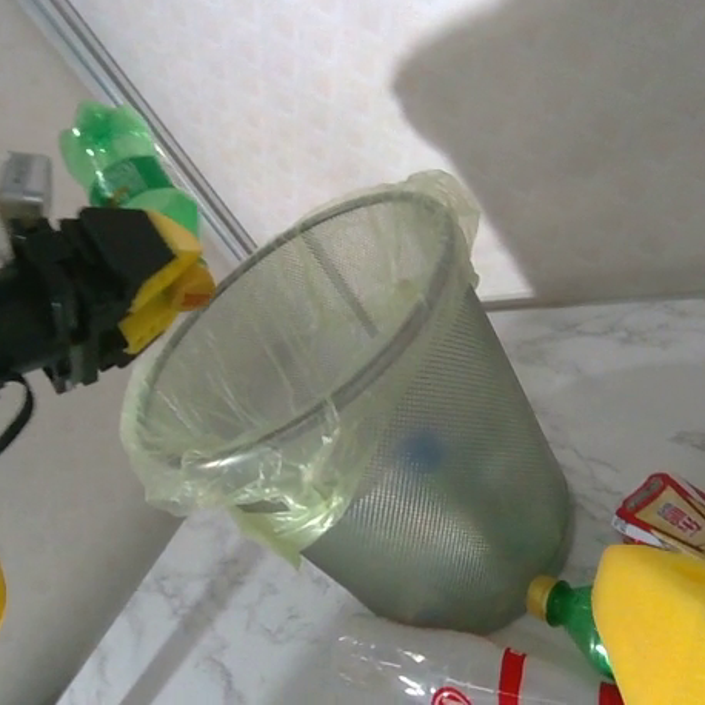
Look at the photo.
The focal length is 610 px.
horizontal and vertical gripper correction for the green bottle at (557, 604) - right 17.9 cm, down 26.7 cm
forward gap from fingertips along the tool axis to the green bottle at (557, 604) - 23.5 cm
